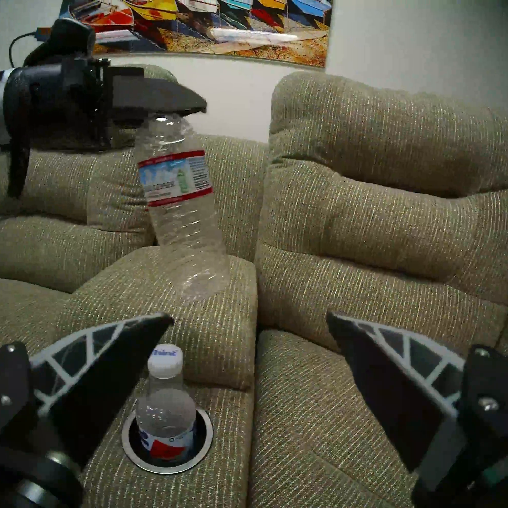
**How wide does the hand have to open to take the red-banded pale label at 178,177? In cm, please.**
Roughly 4 cm

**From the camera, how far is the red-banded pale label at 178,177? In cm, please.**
Roughly 21 cm

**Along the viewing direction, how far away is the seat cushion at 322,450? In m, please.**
Roughly 0.33 m

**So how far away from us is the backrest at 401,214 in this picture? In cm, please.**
Roughly 51 cm

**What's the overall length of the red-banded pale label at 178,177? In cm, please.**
Roughly 6 cm

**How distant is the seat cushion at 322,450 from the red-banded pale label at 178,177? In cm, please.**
Roughly 42 cm

